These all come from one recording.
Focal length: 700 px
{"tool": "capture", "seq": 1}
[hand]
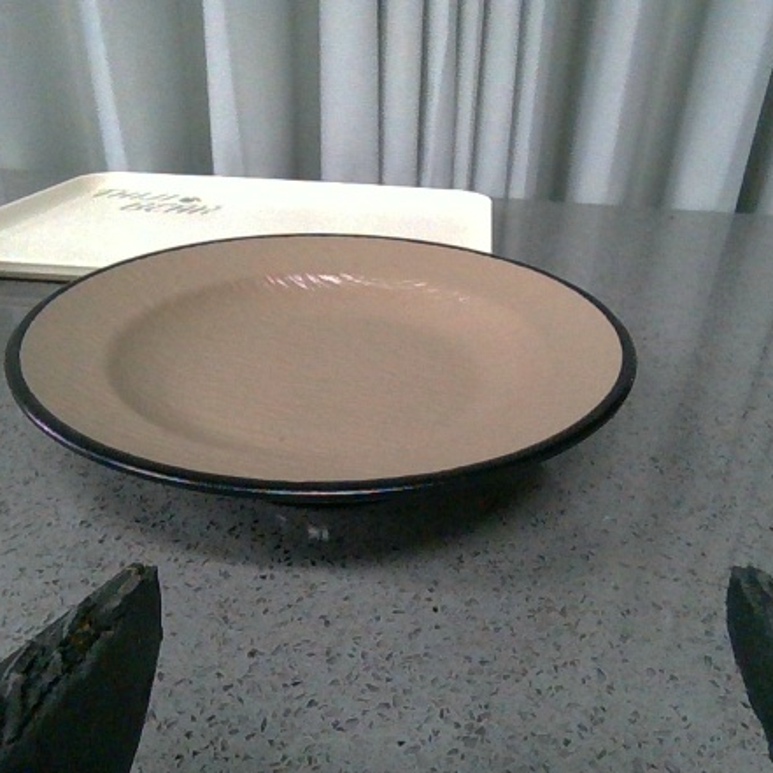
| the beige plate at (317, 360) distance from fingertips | 20.7 centimetres |
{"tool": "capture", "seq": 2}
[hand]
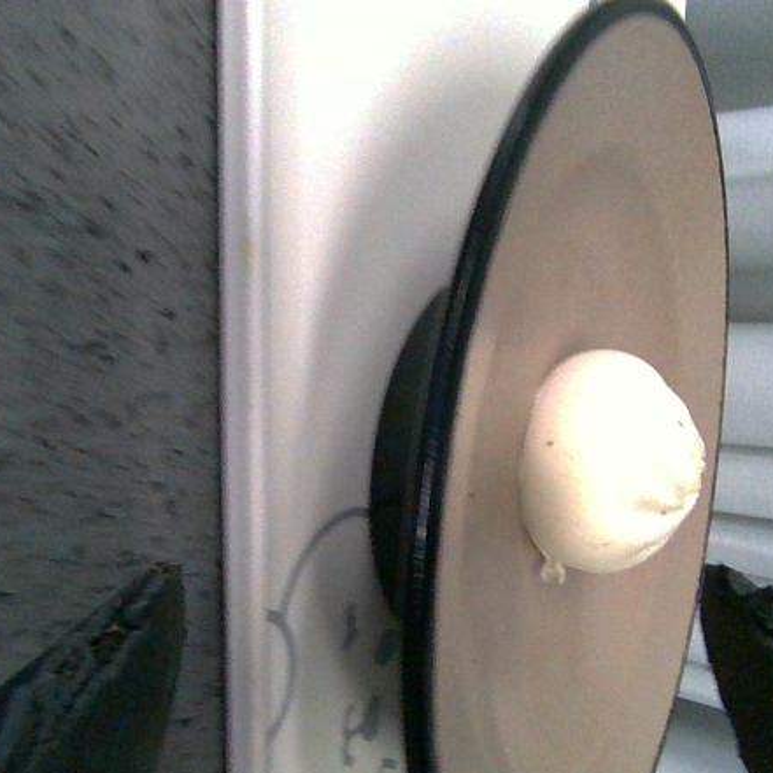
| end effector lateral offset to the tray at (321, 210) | 1.7 centimetres left |
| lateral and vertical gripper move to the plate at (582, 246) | 4.4 centimetres right; 2.3 centimetres up |
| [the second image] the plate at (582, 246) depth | 17.3 centimetres |
